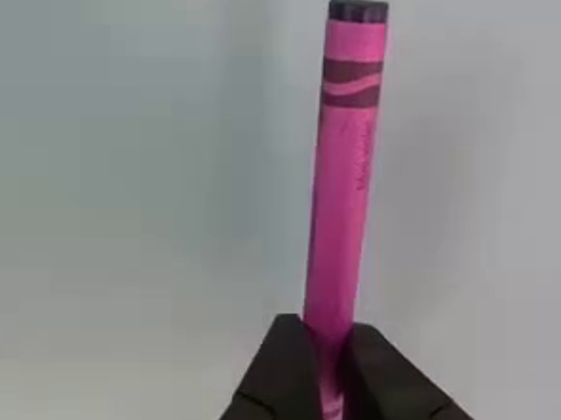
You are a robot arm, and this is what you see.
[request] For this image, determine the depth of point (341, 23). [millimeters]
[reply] Point (341, 23) sits about 82 millimeters away.
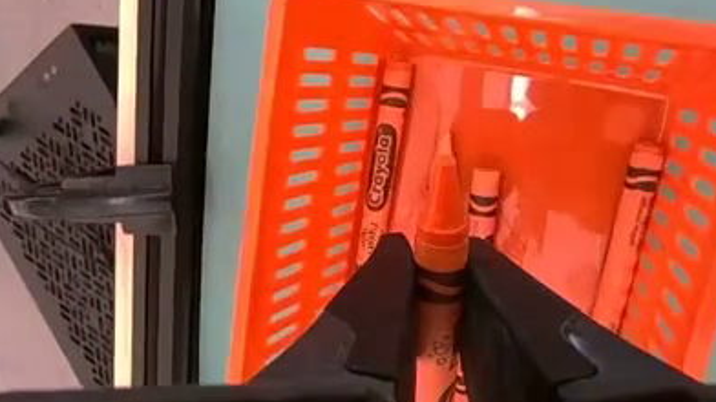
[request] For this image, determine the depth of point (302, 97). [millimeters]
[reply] Point (302, 97) sits about 157 millimeters away.
